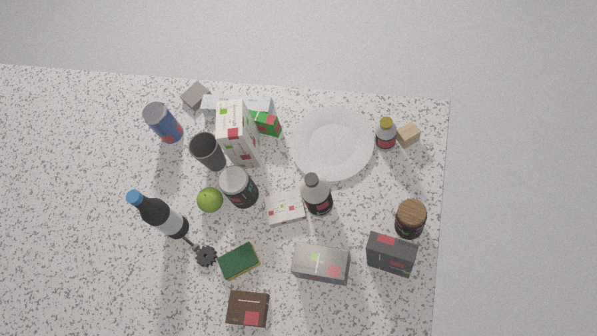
- Distance from camera to point (x=306, y=41): does it exceed 1 m? Answer yes or no.
- yes
- Estimate the distance between the camera and the can at (x=162, y=122).
- 1.128 m
- How far from point (x=154, y=113) is the box at (x=247, y=309)?
- 0.535 m
- At what distance from the camera does the bottle at (x=316, y=195) appear?
- 0.954 m
- Depth reading at the box at (x=247, y=309)?
- 0.982 m
- the depth at point (x=242, y=105)?
- 1.029 m
- Can you tell how far point (x=154, y=113) is from the camera?
- 1.123 m
- Point (x=6, y=316) — depth?
- 1.097 m
